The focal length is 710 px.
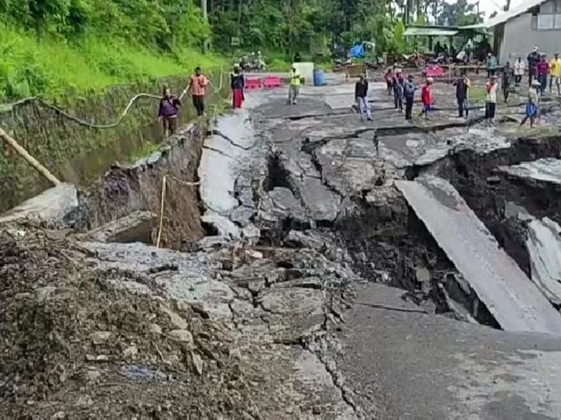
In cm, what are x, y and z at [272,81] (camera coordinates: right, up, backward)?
(-37, 566, -3124)

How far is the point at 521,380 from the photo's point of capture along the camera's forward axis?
5727 millimetres

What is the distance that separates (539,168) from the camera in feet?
53.9

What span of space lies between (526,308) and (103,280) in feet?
20.0

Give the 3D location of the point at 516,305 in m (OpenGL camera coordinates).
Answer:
(3.33, -1.35, -9.97)

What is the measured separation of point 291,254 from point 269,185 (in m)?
5.90

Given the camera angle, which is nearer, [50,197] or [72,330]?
[72,330]

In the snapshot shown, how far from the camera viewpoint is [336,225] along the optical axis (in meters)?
11.9

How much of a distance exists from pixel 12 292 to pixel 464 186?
38.2ft

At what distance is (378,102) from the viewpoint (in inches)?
964

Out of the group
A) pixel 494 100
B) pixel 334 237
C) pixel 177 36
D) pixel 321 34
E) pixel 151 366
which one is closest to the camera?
pixel 151 366

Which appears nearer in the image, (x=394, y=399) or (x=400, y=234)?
(x=394, y=399)

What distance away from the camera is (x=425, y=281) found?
10965 mm

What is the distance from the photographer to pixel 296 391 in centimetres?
544

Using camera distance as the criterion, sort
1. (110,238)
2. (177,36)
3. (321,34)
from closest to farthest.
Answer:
(110,238)
(177,36)
(321,34)

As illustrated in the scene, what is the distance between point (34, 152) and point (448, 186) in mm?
8336

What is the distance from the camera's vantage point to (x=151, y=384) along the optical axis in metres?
4.93

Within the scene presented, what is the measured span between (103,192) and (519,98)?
1879 centimetres

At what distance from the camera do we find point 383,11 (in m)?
46.4

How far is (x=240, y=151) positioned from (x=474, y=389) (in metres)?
11.2

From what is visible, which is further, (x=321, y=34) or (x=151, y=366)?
(x=321, y=34)

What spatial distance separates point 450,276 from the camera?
10617mm

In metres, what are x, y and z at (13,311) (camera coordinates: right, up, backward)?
(-2.10, -0.80, -5.61)
